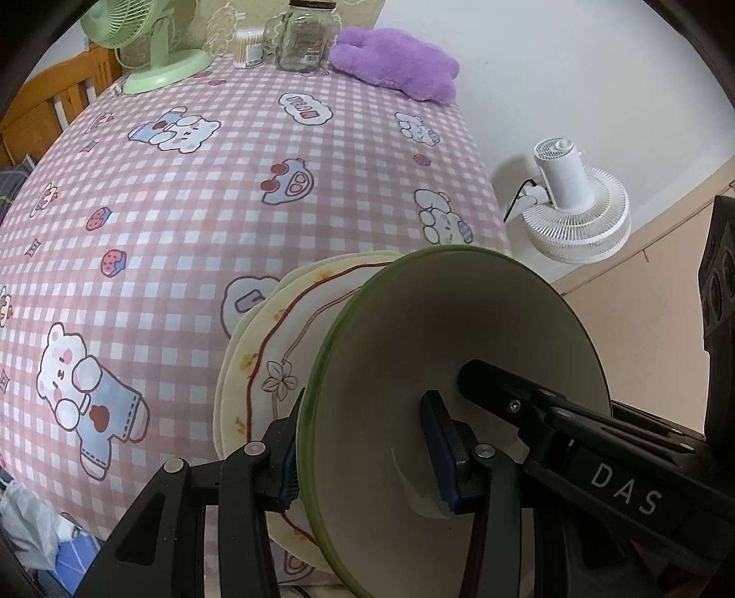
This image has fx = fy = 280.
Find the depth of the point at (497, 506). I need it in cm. Looks like 5.3 cm.
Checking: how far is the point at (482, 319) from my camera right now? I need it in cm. Roughly 11.2 cm.
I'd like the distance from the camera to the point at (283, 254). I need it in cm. I'd say 20.5 cm.
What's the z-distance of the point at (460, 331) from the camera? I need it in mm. 115 mm from the camera.
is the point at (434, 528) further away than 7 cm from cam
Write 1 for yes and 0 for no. 1
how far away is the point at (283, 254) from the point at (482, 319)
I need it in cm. Straight line: 15.5 cm.
